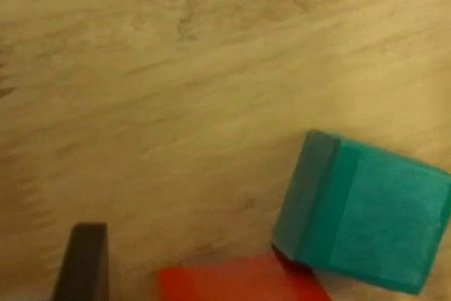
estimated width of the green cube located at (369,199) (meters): 0.041
